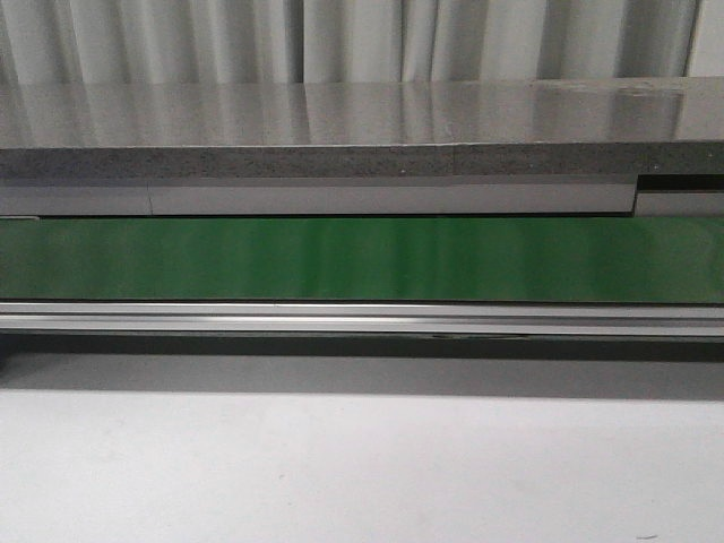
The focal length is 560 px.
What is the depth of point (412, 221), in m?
0.477
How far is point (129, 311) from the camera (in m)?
0.372
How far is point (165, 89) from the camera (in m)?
1.258
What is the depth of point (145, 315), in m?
0.370
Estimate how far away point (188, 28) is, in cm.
127.8
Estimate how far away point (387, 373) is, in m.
0.399
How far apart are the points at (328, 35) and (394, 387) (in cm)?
102.9
